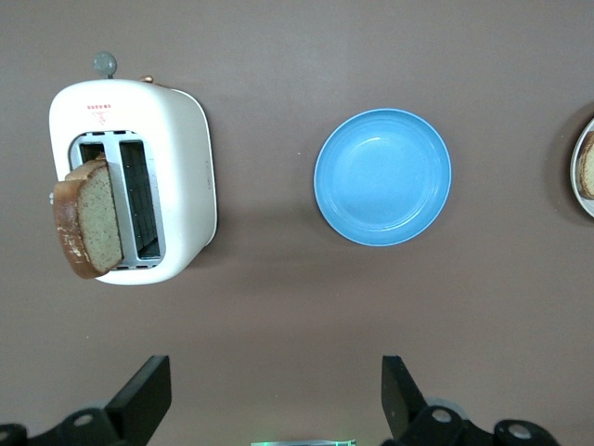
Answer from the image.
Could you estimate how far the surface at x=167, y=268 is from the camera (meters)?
That's 0.401 meters.
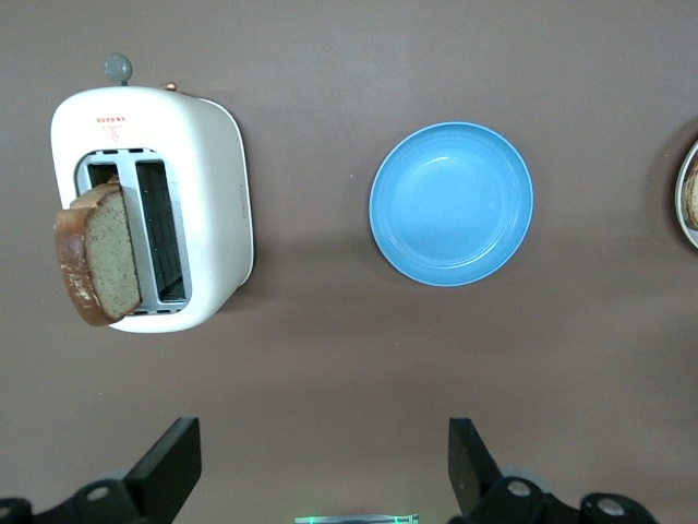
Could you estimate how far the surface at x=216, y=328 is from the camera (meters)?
That's 0.570 meters.
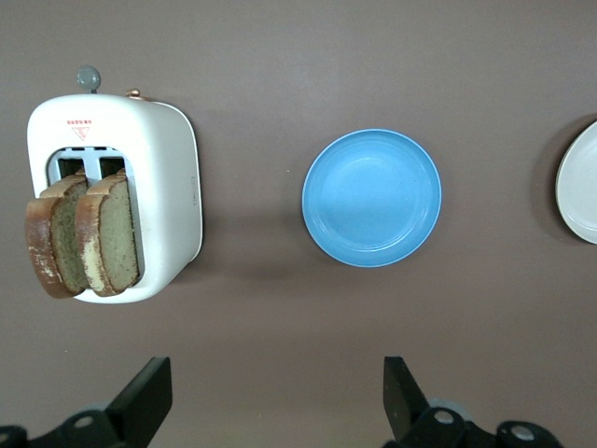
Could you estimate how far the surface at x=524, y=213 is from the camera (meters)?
That's 0.543 meters.
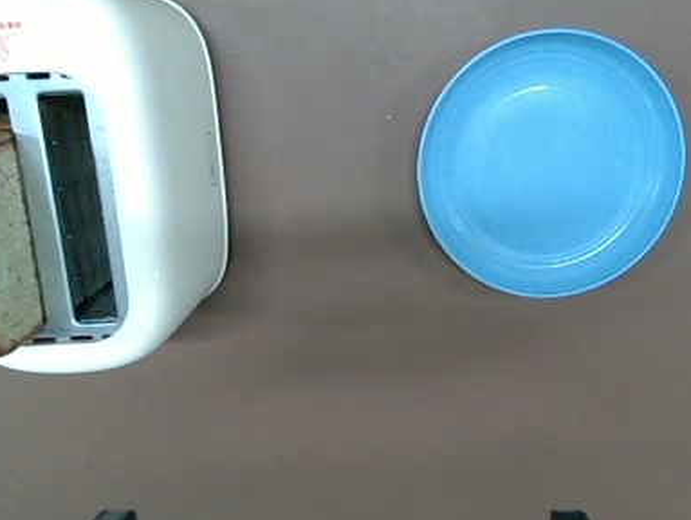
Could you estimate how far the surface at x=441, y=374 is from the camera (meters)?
That's 0.576 meters.
